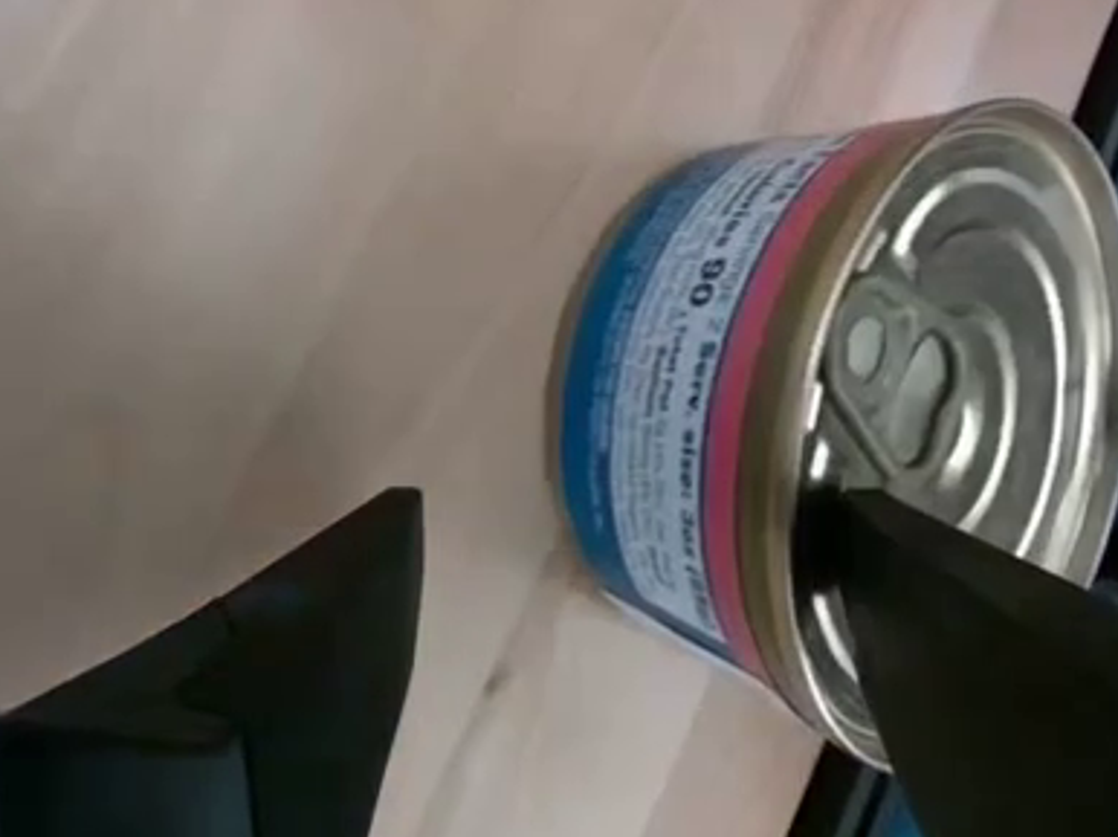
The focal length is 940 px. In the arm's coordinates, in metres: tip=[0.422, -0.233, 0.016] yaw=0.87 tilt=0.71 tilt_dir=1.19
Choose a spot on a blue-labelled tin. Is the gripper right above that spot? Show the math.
Blue-labelled tin: pixel (852, 398)
Where the gripper would land: (485, 487)
Error right in the image ≈ 0.020 m
Error up in the image ≈ 0.015 m
Image right, in the arm's axes = (cos(yaw), sin(yaw)) = (cos(0.87), sin(0.87)) = (0.645, 0.764)
Image up, in the arm's axes = (-sin(yaw), cos(yaw)) = (-0.764, 0.645)
Move = error right * image right + error up * image up = 0.020 * (0.645, 0.764) + 0.015 * (-0.764, 0.645) = (0.001, 0.025) m
Target = tip + move = (0.422, -0.233) + (0.001, 0.025) = (0.423, -0.208) m
Distance to move = sqrt(0.001^2 + 0.025^2) = 0.025 m
Lined up (within 0.02 m)? 0.025 >= 0.02, so no
